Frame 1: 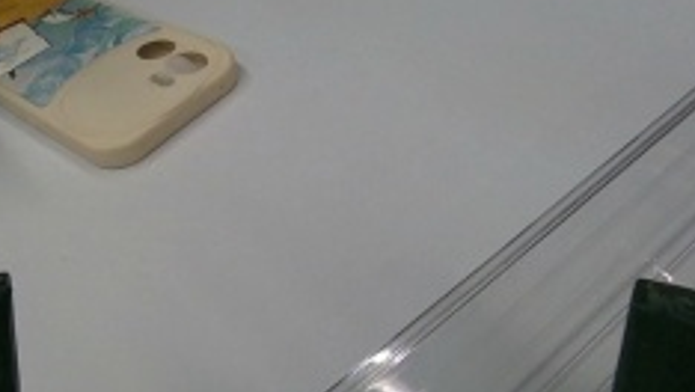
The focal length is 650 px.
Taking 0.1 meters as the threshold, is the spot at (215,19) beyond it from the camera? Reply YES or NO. YES.
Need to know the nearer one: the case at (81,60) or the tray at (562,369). The tray.
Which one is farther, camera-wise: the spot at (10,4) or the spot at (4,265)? The spot at (10,4).
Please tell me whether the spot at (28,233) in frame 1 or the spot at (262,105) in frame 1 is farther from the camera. The spot at (262,105) in frame 1.
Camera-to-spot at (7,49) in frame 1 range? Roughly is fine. 0.31 meters.
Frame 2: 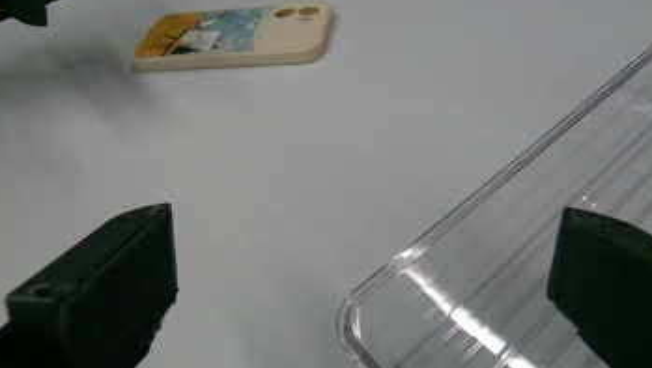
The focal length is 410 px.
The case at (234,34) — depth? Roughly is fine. 0.34 meters.
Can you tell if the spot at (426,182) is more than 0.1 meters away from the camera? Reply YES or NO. YES.
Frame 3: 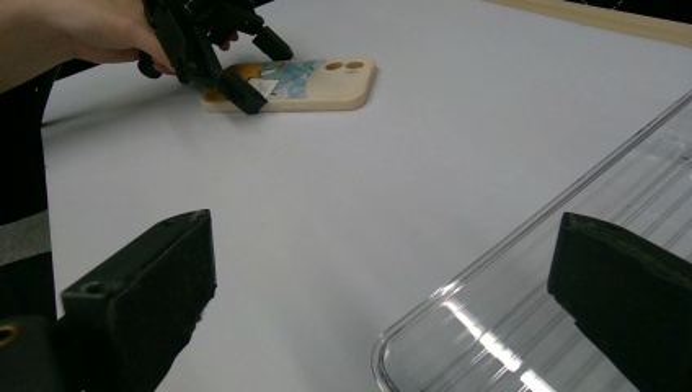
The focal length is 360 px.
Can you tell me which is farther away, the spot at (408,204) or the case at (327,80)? The case at (327,80).
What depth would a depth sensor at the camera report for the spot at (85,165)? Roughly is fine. 0.33 meters.
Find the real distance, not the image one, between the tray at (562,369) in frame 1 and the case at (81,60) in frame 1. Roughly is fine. 0.24 meters.
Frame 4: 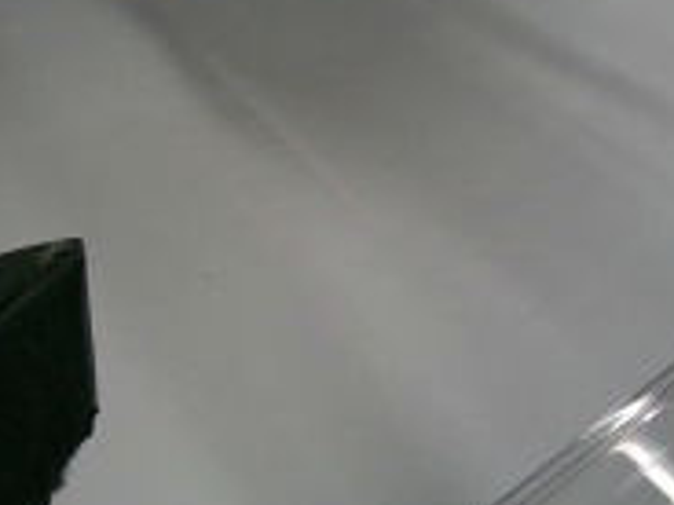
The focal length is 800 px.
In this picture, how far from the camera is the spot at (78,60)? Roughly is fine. 0.34 meters.
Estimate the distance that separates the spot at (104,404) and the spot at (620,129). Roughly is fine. 0.17 meters.
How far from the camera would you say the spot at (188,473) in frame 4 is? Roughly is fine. 0.21 meters.
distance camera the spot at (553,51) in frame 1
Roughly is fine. 0.29 meters.
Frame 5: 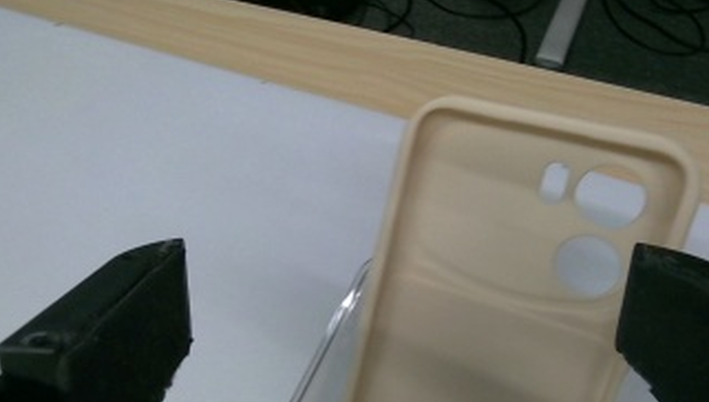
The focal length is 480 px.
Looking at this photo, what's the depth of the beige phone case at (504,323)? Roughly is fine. 0.16 meters.
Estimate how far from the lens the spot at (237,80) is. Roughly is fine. 0.33 meters.
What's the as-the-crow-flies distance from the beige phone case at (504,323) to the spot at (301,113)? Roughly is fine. 0.19 meters.
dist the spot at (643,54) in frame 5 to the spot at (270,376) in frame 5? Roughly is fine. 1.22 meters.
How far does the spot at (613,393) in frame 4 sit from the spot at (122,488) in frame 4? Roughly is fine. 0.12 meters.
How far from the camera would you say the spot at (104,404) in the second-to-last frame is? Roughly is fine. 0.23 meters.
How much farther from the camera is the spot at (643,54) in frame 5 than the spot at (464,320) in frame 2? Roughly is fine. 0.95 meters.
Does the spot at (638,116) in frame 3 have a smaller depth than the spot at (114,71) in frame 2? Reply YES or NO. YES.
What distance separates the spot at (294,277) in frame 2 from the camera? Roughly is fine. 0.20 meters.
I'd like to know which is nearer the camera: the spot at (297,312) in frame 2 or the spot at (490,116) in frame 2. The spot at (297,312) in frame 2.
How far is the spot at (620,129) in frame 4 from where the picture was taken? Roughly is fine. 0.24 meters.
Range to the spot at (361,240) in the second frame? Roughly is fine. 0.20 meters.
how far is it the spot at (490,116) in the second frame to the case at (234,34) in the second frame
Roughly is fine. 0.22 meters.
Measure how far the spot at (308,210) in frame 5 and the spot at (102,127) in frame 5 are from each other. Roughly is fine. 0.16 meters.
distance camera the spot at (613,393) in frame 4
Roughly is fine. 0.19 meters.
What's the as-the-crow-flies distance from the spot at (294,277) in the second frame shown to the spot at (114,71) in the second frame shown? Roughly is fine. 0.27 meters.
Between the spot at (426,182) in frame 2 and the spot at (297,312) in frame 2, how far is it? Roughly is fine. 0.10 meters.
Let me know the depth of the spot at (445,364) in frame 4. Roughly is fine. 0.21 meters.
